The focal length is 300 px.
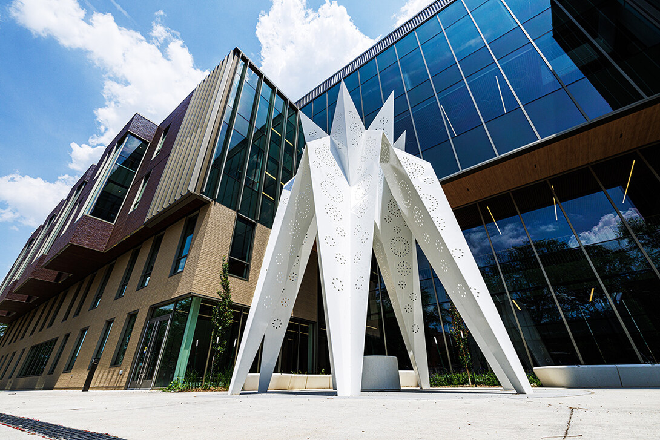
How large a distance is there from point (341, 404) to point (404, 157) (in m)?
6.53

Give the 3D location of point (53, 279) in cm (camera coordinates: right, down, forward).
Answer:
(-2204, 473, 2398)

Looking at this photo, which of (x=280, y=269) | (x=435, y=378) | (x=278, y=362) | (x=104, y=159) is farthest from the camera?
(x=104, y=159)

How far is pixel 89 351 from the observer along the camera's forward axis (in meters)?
16.2

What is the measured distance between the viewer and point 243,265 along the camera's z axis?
15633 mm

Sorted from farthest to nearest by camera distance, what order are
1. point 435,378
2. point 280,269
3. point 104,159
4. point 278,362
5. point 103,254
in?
point 104,159 > point 103,254 > point 278,362 > point 435,378 > point 280,269

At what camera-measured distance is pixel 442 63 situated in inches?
634

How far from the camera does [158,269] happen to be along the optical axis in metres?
15.2

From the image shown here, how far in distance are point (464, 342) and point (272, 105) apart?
18.9 meters

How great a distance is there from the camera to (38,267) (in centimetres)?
2281

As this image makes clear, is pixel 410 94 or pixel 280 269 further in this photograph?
pixel 410 94

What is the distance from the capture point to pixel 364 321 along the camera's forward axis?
624cm

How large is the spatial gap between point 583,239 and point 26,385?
3540cm

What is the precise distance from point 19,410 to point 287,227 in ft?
19.0

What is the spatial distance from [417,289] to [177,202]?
39.1 feet

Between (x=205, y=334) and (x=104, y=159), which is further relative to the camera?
(x=104, y=159)

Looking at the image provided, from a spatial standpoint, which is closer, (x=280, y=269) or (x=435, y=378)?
(x=280, y=269)

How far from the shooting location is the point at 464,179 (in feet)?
42.3

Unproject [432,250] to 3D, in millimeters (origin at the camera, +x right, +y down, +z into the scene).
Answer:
(2575, 760, 7547)

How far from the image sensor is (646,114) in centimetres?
1003

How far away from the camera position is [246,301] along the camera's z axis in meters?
14.9

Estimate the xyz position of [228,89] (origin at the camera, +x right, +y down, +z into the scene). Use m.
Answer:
(-6.15, -7.90, 18.25)

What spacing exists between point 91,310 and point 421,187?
69.8ft
